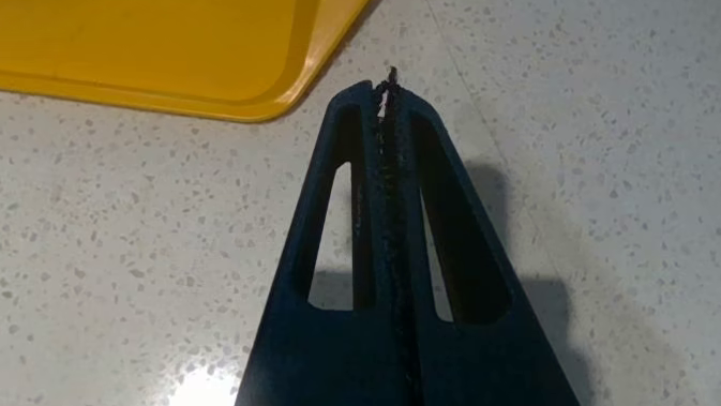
* **true distance point column 312, row 79 to point column 3, row 161 (cm):** 13.8
* **distance from point column 75, row 242 to point column 688, row 321 (cm):** 25.7
* **estimated 3D distance, point column 65, row 105 to point column 86, row 138 (cm):** 1.8
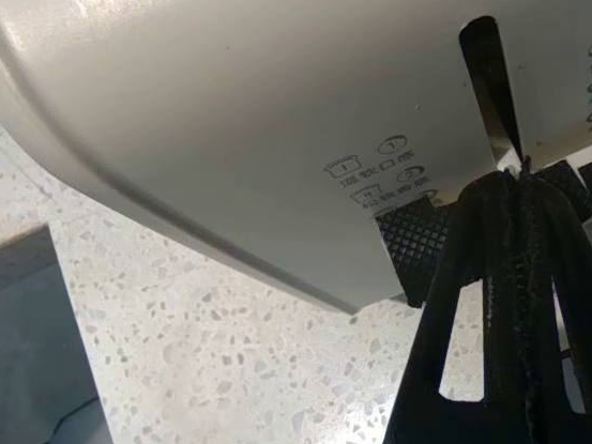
* **true distance point column 33, row 29 to point column 503, row 61 (cm):** 5.6
* **distance from point column 102, row 323 to point column 71, row 172 (cm):** 17.7
* **estimated 3D distance, point column 131, row 319 to point column 309, row 362 (cm):** 6.8
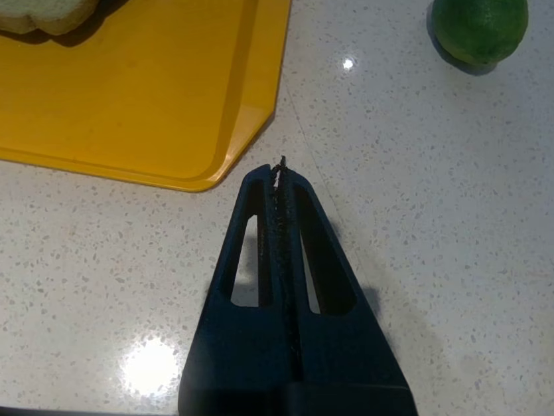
* **true distance point column 543, row 240 to point column 547, row 166 (cm):** 6.0
* **distance from point column 161, row 73 to point column 38, row 35 (cm):** 10.4
* **estimated 3D distance, point column 328, row 24 to point column 402, row 288 (cm):** 22.4
